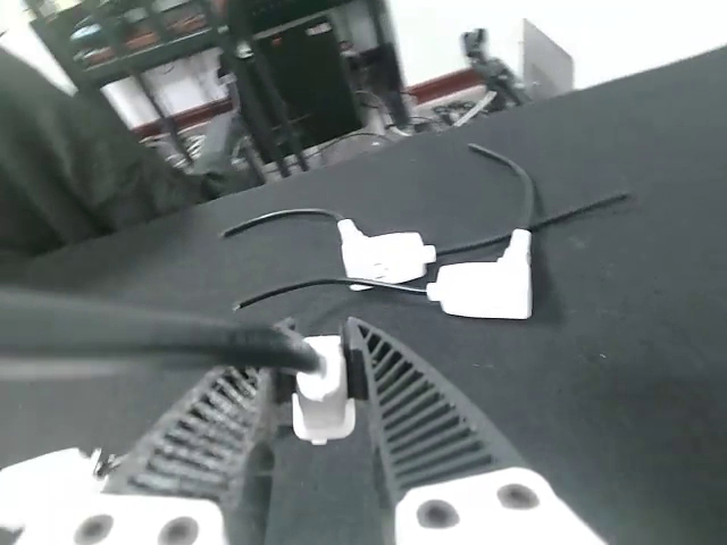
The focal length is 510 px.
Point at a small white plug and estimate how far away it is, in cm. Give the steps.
Pixel: (324, 411)
Endpoints: (297, 391), (347, 389)
Size in pixels = sqrt((347 - 297)^2 + (391 - 389)^2) = 50 px
True size: about 1.1 cm
Depth = focal length * true size / size in pixels = 510 * 1.1 / 50 = 11.2 cm
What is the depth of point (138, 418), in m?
0.33
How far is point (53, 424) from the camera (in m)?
0.34
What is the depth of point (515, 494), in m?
0.08
